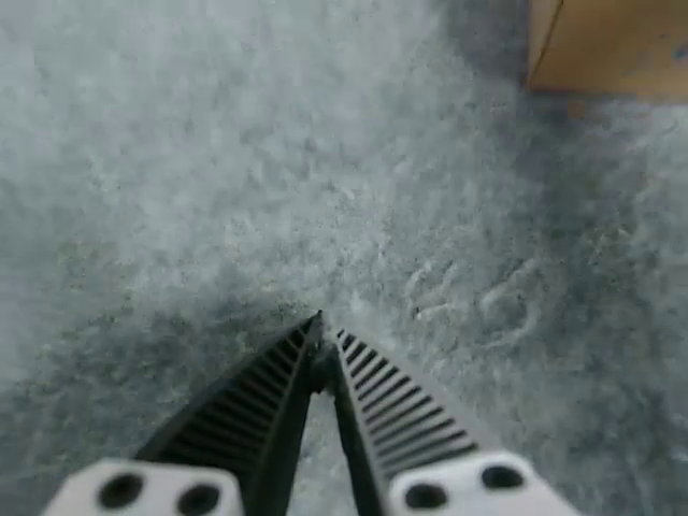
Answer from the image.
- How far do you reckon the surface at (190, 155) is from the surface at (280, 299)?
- Approximately 3.0 in.
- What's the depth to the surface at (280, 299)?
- Somewhere near 7.0 in.
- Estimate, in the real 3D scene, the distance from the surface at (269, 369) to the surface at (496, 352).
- It comes to 3.5 in.
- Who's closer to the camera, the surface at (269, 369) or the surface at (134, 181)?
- That would be the surface at (269, 369).
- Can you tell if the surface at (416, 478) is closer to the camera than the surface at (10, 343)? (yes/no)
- Yes.
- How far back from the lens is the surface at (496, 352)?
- About 6.5 in from the camera.
